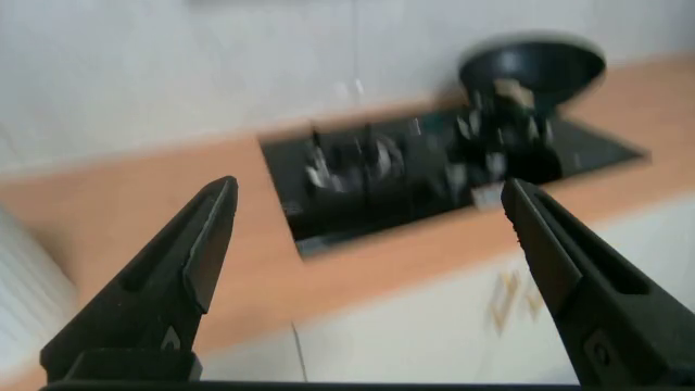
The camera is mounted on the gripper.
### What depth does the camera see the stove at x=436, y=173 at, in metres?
0.704 metres.

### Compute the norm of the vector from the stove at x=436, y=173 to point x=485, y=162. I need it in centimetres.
10.8 centimetres.

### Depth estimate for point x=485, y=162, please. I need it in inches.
28.2 inches.

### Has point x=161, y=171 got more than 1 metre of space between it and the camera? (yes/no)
No.

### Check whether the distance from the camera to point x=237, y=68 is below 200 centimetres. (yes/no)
Yes.

